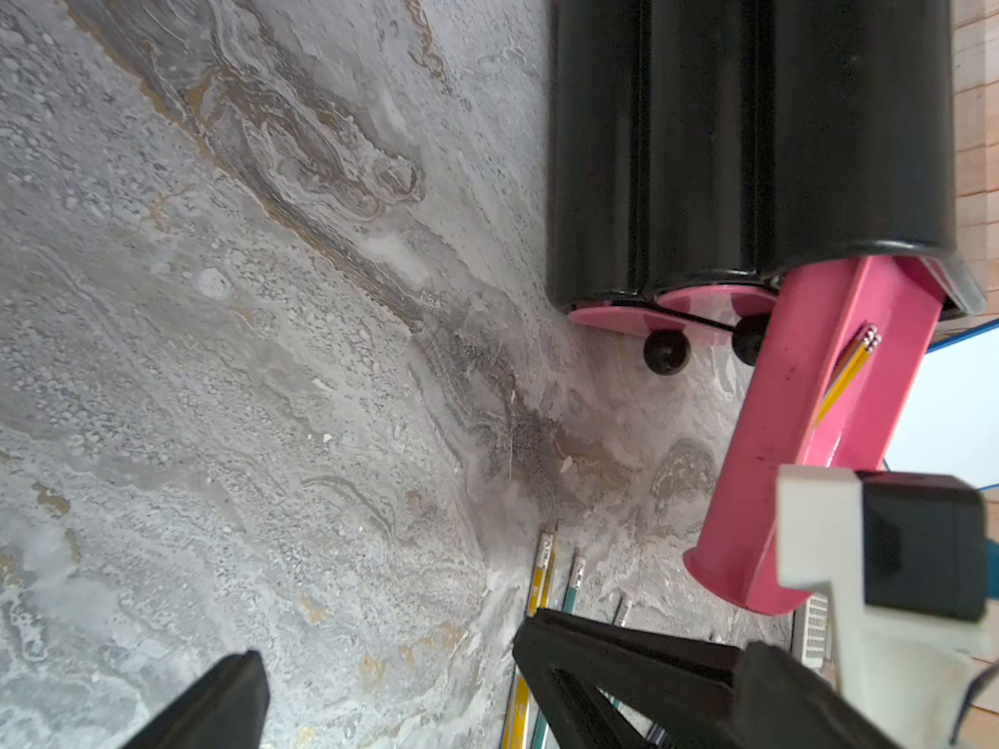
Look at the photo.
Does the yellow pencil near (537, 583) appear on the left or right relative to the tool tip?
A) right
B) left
A)
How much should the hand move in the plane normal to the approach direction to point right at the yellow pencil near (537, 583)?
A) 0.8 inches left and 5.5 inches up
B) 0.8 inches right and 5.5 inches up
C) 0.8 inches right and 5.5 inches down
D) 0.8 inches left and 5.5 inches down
C)
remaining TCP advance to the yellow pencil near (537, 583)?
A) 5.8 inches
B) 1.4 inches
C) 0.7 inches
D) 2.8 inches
A)
